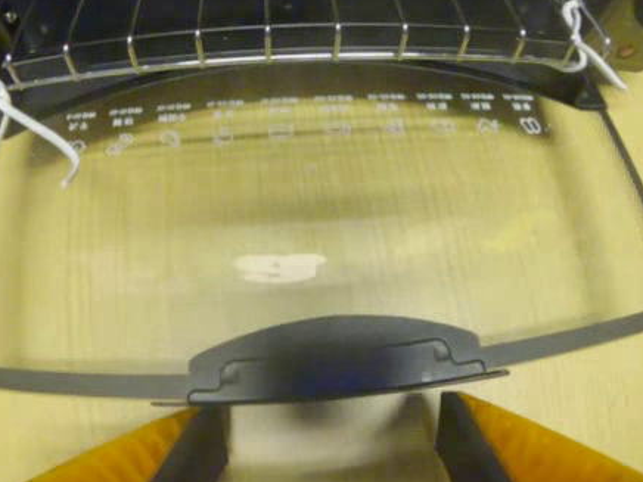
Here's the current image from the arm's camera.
Distance from camera to point column 530, row 332 minus distance to the door handle at column 336, row 357: what is it? (Unit: inches) No need to be exact. around 2 inches
In this image, which is closer: point column 562, row 249 or point column 59, row 84? point column 59, row 84
What's the depth to point column 465, row 43? (Unit: inches) No need to be exact. around 6 inches
the camera and point column 525, row 215 more than 20 inches apart? no
